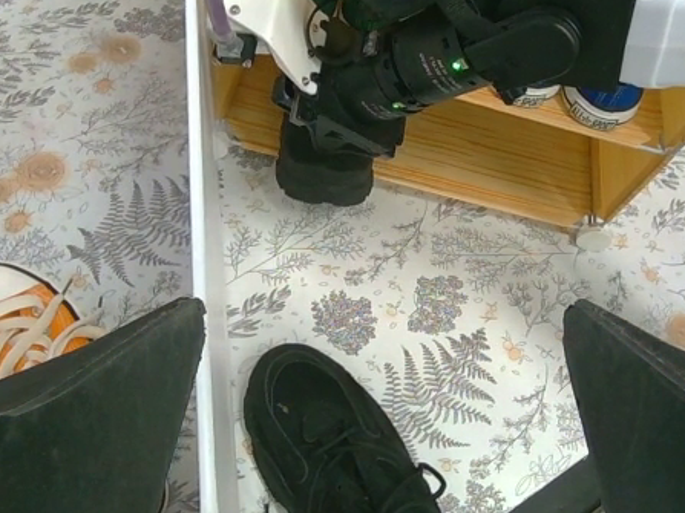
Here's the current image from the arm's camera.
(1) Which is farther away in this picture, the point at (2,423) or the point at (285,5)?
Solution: The point at (285,5)
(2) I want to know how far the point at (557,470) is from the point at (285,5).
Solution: 429 mm
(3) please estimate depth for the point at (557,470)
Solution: 505 mm
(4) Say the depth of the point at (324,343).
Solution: 533 mm
